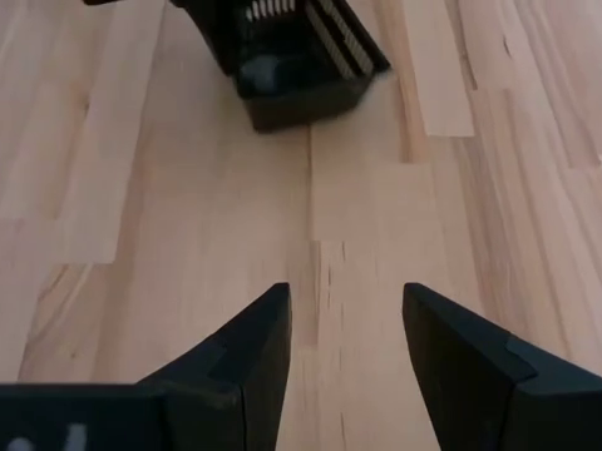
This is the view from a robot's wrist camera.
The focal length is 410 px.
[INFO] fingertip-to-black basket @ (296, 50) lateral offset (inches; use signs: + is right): -1
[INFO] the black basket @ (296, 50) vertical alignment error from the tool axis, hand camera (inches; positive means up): 3
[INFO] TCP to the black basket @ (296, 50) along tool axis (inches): 11
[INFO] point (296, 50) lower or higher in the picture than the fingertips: higher
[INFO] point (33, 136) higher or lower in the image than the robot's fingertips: higher
